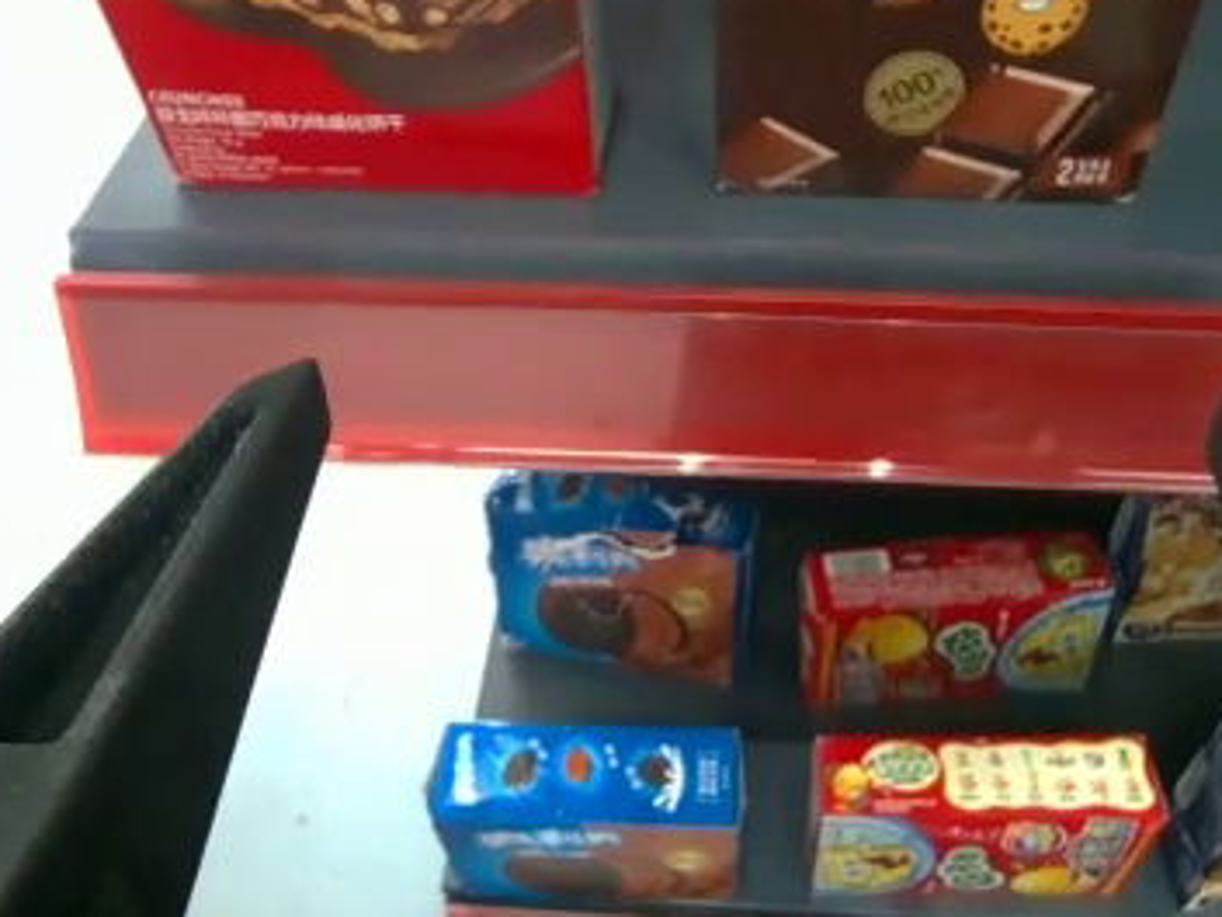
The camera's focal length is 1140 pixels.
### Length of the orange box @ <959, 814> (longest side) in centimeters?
15.1 centimetres.

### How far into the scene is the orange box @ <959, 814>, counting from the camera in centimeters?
49.9 centimetres.

